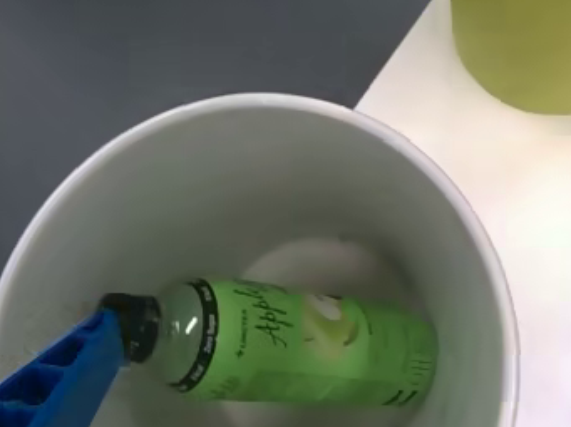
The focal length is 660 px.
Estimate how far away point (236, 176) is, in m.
0.347
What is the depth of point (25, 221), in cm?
130.3
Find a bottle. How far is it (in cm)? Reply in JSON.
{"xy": [233, 339], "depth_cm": 32.3}
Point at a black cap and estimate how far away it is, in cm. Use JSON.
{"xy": [138, 320], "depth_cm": 30.4}
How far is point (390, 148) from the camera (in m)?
0.271
